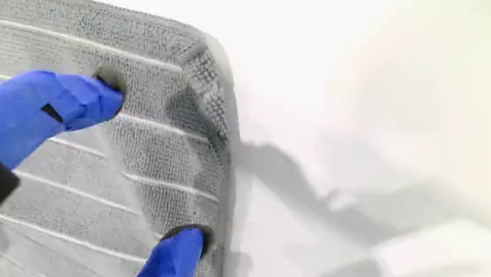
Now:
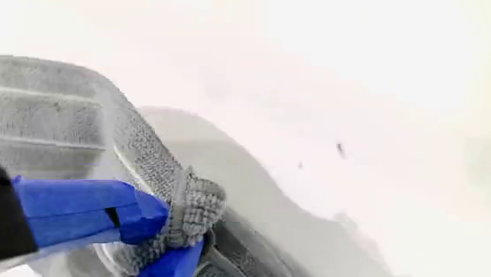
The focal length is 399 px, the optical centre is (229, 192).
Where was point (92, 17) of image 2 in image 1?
out of view
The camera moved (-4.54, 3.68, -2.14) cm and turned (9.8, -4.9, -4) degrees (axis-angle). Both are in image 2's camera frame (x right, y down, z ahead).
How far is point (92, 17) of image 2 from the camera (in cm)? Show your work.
In image 1: out of view, so can't triangulate
Depth by eye ≈ 26.1 cm
